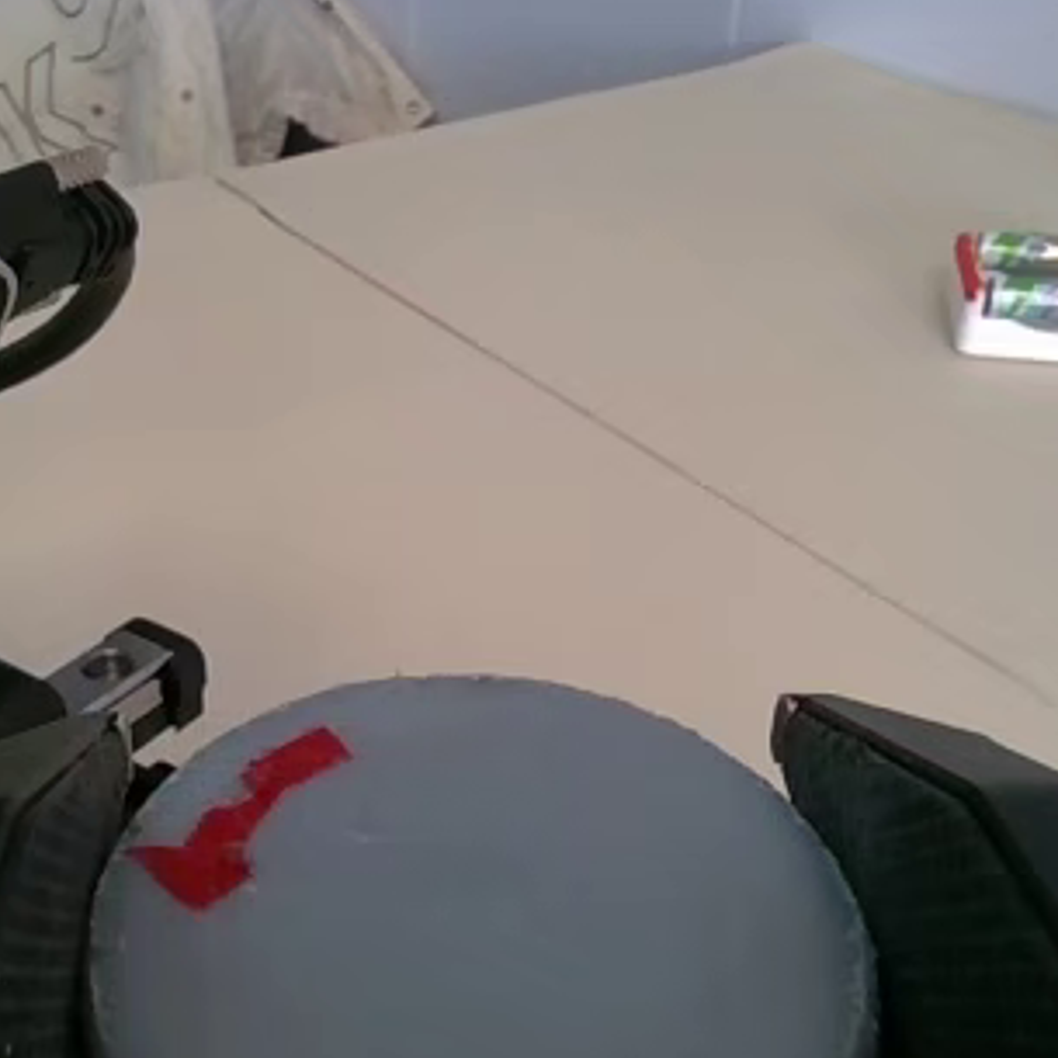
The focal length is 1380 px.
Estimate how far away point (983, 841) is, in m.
0.073
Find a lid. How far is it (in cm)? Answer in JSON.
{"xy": [473, 962], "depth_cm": 8.1}
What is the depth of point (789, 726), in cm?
10.2
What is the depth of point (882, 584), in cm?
37.8
